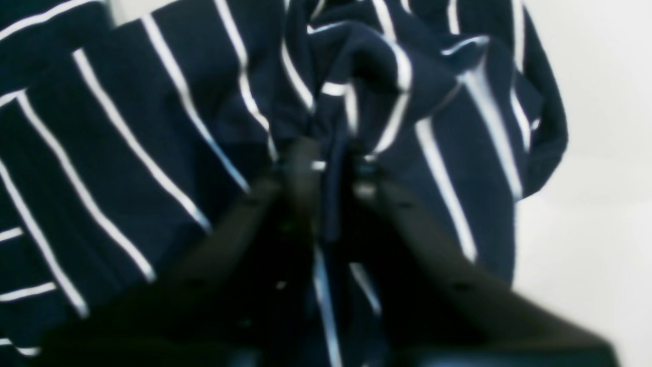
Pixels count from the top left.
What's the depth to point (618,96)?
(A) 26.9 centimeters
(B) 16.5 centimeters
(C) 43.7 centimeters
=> B
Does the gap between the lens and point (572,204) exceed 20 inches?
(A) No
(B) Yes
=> A
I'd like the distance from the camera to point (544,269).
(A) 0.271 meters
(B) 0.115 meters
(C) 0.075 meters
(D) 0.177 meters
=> D
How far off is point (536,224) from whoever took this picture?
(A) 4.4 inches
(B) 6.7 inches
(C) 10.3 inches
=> B
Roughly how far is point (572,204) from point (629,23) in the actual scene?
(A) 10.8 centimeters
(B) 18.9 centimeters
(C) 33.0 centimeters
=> A
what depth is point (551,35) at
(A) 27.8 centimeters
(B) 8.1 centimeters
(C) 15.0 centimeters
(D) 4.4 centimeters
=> C
